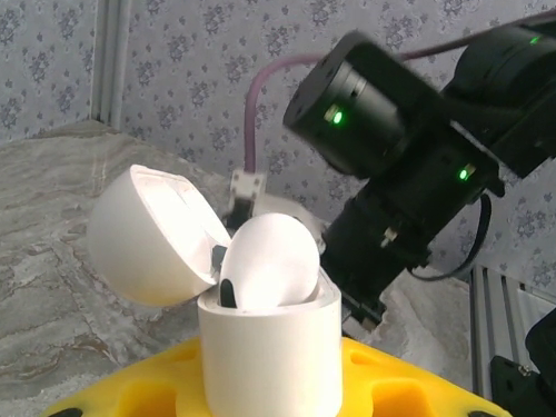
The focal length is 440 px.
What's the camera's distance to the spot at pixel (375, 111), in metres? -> 0.223 metres
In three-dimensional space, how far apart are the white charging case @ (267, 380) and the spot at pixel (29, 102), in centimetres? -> 76.0 centimetres
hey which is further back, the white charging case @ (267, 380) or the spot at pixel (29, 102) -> the spot at pixel (29, 102)
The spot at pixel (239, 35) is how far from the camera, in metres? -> 0.710 metres
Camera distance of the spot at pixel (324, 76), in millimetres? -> 225 millimetres
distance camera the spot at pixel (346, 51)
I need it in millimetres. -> 219 millimetres
